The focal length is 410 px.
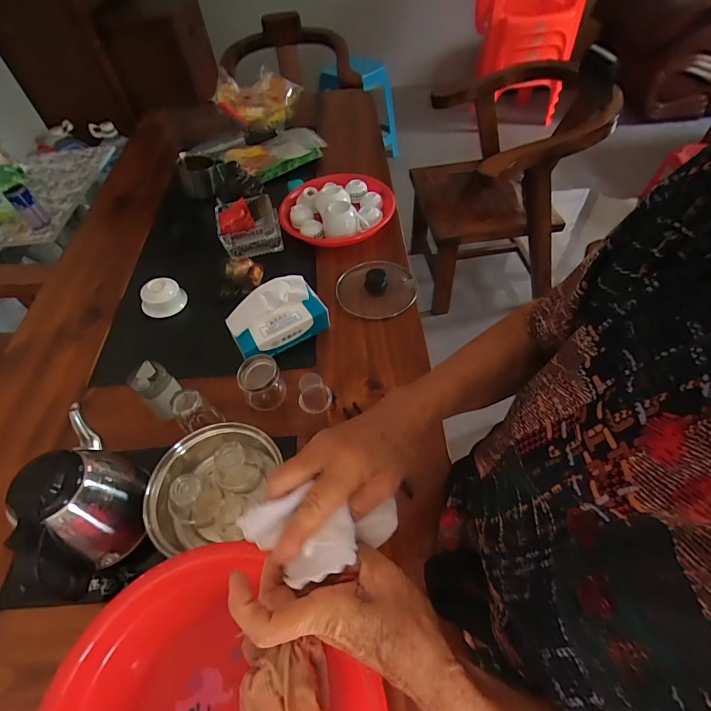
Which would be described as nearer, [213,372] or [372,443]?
[372,443]

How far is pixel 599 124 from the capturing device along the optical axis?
44.89 inches

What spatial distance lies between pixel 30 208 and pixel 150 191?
1.539 ft

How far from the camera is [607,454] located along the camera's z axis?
224 mm

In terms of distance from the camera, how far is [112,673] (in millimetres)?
396

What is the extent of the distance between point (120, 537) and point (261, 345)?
0.318 m

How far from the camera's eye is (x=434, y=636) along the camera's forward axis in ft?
0.801

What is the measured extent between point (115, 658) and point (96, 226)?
94.9 centimetres

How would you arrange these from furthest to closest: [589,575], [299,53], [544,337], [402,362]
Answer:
1. [299,53]
2. [402,362]
3. [544,337]
4. [589,575]

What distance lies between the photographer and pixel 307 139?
1066 millimetres

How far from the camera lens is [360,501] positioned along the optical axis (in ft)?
0.936

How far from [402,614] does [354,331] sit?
0.507m

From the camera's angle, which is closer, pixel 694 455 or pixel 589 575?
pixel 694 455

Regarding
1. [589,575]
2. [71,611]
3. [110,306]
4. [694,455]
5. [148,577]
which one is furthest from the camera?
[110,306]

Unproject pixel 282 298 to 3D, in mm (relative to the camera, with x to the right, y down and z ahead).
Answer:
(-121, -94, 672)

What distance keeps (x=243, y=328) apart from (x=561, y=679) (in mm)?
567

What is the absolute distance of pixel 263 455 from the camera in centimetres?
54.6

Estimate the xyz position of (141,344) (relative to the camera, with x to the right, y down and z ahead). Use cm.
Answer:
(-41.4, -2.1, 78.3)

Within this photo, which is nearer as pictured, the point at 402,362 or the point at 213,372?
the point at 402,362

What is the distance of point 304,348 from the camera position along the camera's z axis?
0.698 m

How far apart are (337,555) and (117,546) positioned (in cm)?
39.0

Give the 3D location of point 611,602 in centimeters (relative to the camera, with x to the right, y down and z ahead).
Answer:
(13.5, 13.0, 21.3)

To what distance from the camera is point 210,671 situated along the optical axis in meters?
0.438
